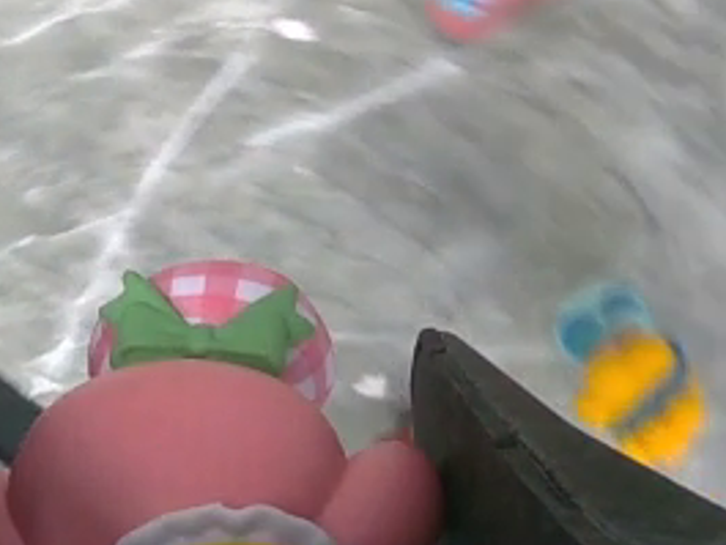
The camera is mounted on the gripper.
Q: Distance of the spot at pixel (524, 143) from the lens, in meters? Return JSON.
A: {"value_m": 0.295}
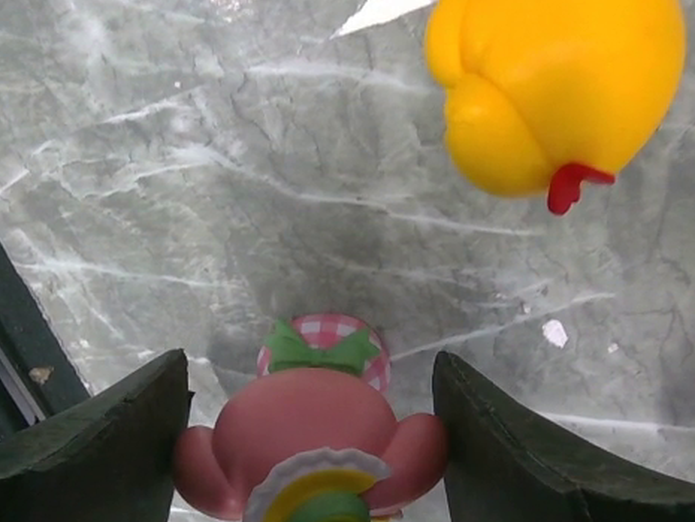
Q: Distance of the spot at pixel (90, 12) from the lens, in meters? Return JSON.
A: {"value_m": 0.130}
